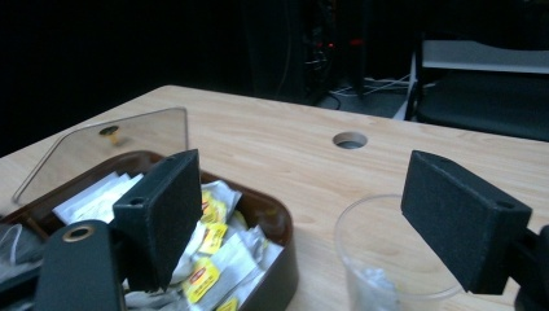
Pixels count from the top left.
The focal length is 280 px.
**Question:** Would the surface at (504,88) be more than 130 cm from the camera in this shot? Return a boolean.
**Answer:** False

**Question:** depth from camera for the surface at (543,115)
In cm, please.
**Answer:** 69.8 cm.

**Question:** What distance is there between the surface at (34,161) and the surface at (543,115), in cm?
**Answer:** 111.8 cm.

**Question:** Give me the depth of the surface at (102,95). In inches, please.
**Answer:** 38.0 in.

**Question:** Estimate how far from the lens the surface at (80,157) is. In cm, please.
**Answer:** 48.0 cm.

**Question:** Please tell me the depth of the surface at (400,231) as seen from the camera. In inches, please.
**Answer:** 7.3 in.

